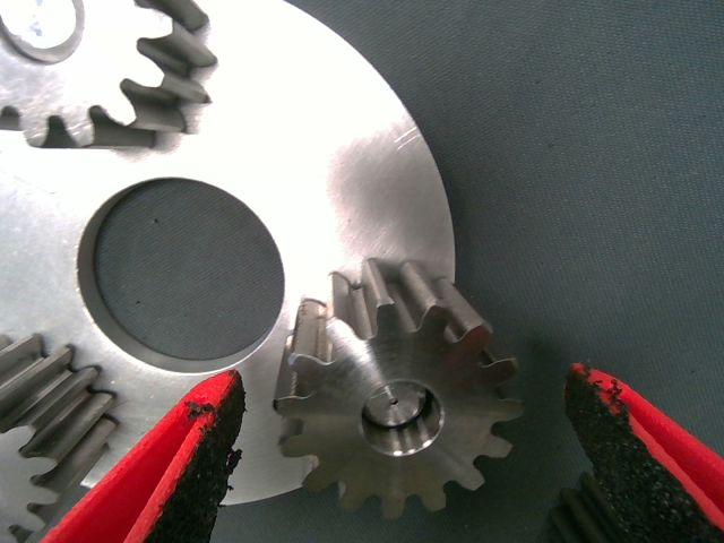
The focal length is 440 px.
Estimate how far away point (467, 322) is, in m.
0.085
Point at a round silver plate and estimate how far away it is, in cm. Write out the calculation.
Position in the image: (302, 135)
Opposite edges: (74, 359), (419, 132)
Apparent size = sqrt((419 - 74)^2 + (359 - 132)^2) = 413 px
Physical size: about 10.3 cm
Distance from the camera = focal length * physical size / apparent size = 440 * 10.3 / 413 = 11.0 cm
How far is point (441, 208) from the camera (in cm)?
10.8
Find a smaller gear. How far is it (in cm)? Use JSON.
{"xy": [57, 427], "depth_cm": 9.6}
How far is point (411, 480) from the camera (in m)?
0.091
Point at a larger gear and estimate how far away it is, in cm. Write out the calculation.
Position in the image: (388, 396)
Opposite edges: (285, 357), (499, 421)
Apparent size = sqrt((499 - 285)^2 + (421 - 357)^2) = 223 px
Physical size: about 4.5 cm
Distance from the camera = focal length * physical size / apparent size = 440 * 4.5 / 223 = 8.9 cm
